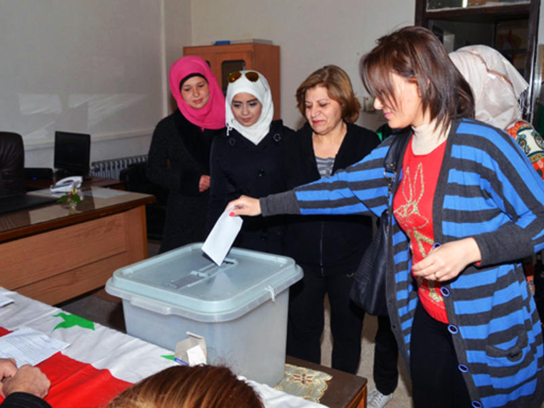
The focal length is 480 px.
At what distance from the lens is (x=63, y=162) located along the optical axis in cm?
367

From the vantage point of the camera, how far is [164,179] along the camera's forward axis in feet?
7.92

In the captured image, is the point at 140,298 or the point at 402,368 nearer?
the point at 140,298

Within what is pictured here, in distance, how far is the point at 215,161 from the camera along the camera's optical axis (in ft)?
6.83

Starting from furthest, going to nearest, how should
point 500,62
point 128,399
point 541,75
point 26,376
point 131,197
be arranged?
1. point 541,75
2. point 131,197
3. point 500,62
4. point 26,376
5. point 128,399

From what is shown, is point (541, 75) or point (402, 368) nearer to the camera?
point (402, 368)

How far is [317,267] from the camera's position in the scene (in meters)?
1.85

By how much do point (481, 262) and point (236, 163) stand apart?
123 cm

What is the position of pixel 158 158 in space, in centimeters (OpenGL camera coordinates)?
(-58, 23, -245)

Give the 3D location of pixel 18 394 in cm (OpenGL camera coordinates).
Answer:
(-44, -33, -83)

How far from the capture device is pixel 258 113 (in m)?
2.10

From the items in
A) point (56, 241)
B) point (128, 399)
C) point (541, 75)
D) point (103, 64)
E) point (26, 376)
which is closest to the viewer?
point (128, 399)

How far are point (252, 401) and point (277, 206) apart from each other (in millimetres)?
940

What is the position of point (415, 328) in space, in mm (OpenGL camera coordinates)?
(382, -329, -1277)

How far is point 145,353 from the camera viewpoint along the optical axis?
3.64 feet

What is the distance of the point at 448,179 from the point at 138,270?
2.58 ft

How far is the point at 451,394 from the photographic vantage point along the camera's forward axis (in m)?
1.26

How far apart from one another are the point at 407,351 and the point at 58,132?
3.31 meters

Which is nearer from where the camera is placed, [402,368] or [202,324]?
[202,324]

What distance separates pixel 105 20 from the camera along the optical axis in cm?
449

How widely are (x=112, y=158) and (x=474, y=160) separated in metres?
4.21

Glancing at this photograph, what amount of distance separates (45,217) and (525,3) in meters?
3.60

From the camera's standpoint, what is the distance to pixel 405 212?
3.88 ft
